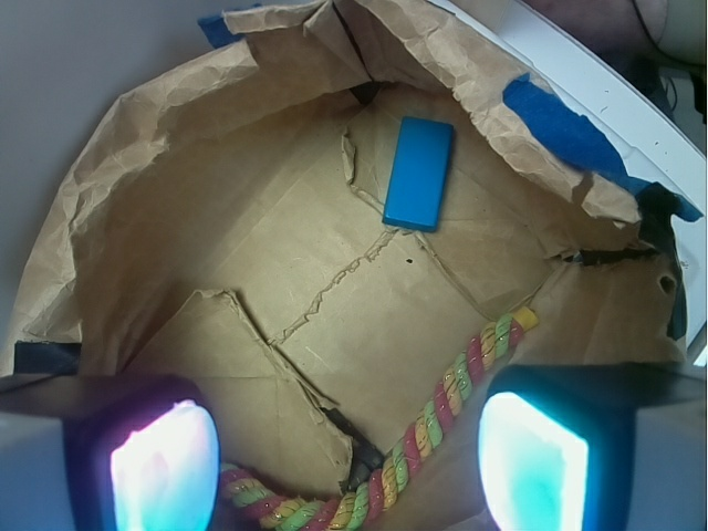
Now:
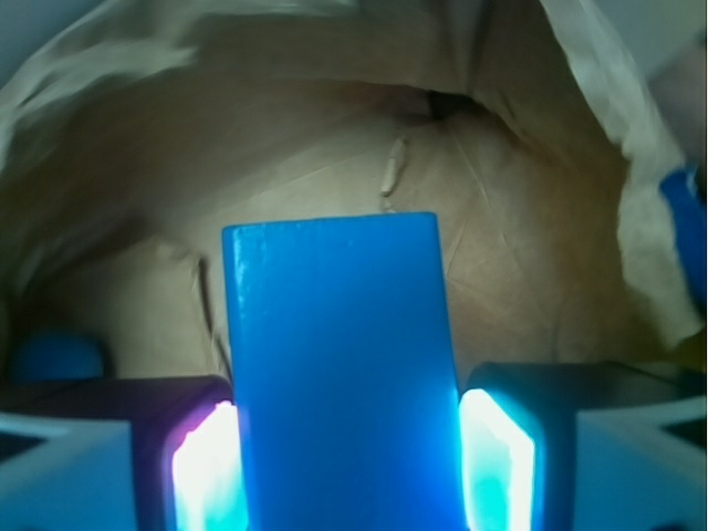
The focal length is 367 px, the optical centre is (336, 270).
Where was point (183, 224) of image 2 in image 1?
[211, 271]
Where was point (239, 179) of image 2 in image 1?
[238, 219]
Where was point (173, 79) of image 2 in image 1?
[162, 165]
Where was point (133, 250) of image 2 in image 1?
[182, 308]
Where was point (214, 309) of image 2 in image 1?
[262, 324]
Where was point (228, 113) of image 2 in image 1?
[209, 173]
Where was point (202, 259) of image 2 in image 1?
[237, 291]
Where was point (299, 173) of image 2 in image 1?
[280, 193]
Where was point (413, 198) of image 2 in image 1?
[374, 172]
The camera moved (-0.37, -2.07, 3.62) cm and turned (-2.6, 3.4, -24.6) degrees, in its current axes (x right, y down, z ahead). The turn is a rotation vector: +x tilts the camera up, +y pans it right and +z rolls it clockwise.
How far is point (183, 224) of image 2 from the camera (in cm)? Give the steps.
Same point in image 1: (211, 271)
Lens distortion: small
Without the rotation = (211, 271) rotated by (2.6, -3.4, 24.6) degrees = (201, 196)
Disparity in y = 196 - 224 = -28 px
Pixels from centre = 196 - 270 = -74 px
Depth = (focal length × move down - pixels from centre × move ahead) / disparity = (367 × (-2.07) - (-74) × 3.62) / (-28) = (-759.69 - (-267.88)) / (-28) = -491.81 / (-28) = 17.6 cm
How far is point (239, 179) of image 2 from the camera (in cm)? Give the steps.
Same point in image 1: (238, 219)
Lens distortion: small
Without the rotation = (238, 219) rotated by (2.6, -3.4, 24.6) degrees = (249, 160)
Disparity in y = 160 - 179 = -19 px
Pixels from centre = 160 - 270 = -110 px
Depth = (focal length × move down - pixels from centre × move ahead) / disparity = (367 × (-2.07) - (-110) × 3.62) / (-19) = (-759.69 - (-398.2)) / (-19) = -361.49 / (-19) = 19.0 cm
